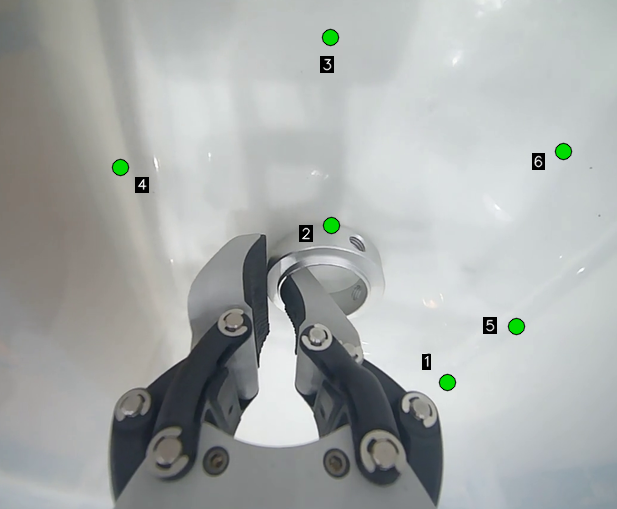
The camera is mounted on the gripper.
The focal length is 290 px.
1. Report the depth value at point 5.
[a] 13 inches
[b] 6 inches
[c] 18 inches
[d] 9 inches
b
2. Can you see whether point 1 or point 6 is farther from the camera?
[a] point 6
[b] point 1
b
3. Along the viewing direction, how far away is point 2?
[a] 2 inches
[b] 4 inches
b
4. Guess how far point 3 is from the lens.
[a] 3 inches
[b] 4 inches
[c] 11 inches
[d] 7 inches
a
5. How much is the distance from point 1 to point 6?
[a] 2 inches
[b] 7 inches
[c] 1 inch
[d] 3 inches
b
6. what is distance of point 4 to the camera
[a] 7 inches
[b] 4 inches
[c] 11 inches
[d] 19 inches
b
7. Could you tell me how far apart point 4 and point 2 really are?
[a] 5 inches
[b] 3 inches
b
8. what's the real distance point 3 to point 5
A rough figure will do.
6 inches
